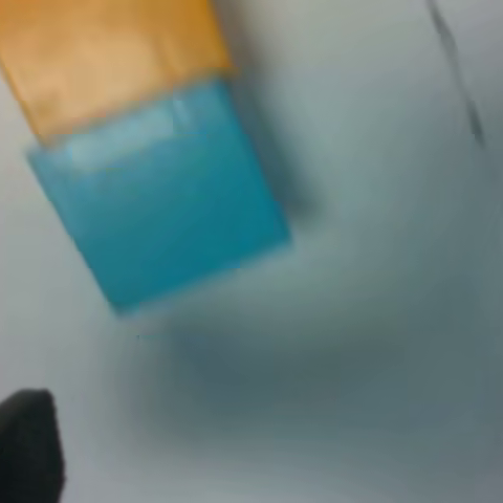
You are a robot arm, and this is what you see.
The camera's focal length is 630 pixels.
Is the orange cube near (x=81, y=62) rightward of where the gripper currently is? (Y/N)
N.

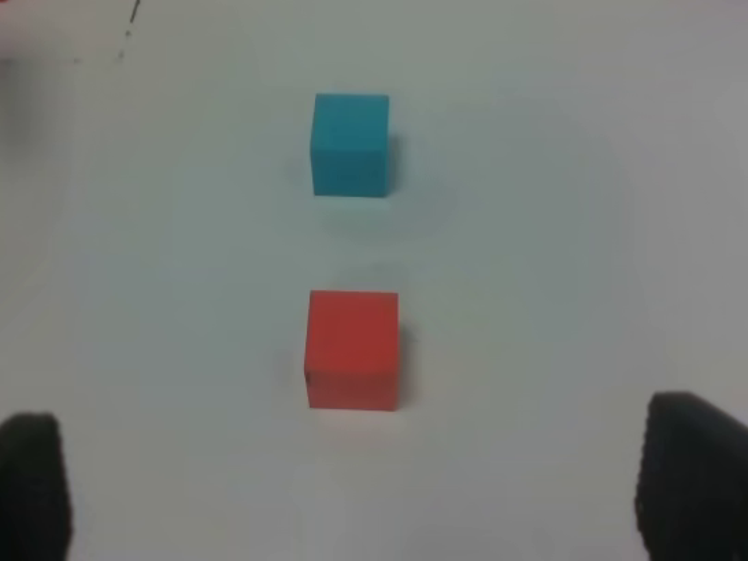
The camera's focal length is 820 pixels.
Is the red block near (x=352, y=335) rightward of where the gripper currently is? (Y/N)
Y.

